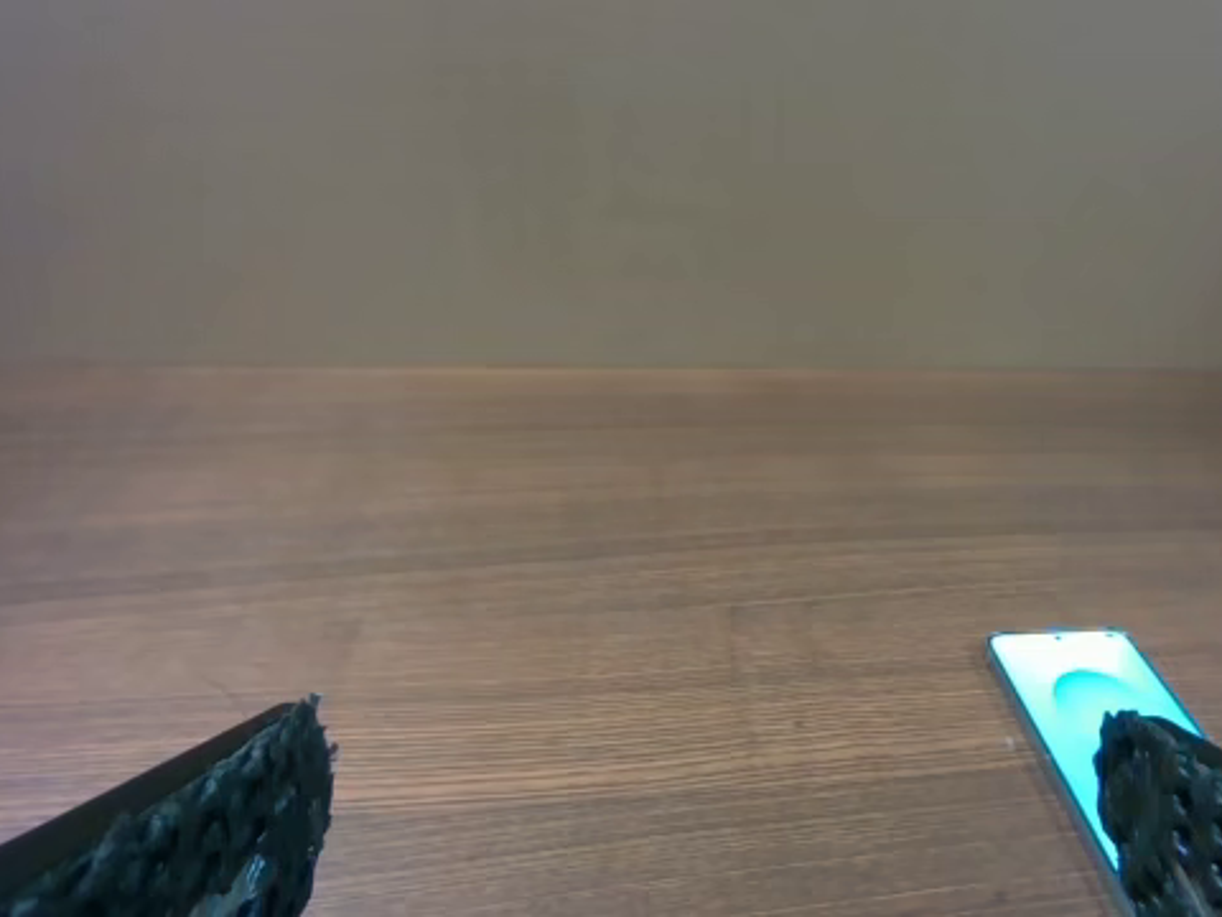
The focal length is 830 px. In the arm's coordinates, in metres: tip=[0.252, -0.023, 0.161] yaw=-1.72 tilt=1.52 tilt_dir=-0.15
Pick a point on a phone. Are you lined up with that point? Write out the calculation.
Phone: pixel (1078, 676)
Where the gripper would land if it went straight down: below the picture
Error right in the picture ≈ 0.163 m
Error up in the picture ≈ 0.202 m
Picture right, in the arm's axes = (cos(yaw), sin(yaw)) = (cos(-1.72), sin(-1.72)) = (-0.149, -0.989)
Picture up, in the arm's axes = (-sin(yaw), cos(yaw)) = (0.989, -0.149)
Move = error right * picture right + error up * picture up = 0.163 * (-0.149, -0.989) + 0.202 * (0.989, -0.149) = (0.175, -0.191) m
New position = tip + move = (0.252, -0.023) + (0.175, -0.191) = (0.427, -0.214) m
Length of the move = sqrt(0.175^2 + (-0.191)^2) = 0.259 m
Lined up (within 0.02 m)? 0.259 >= 0.02, so no
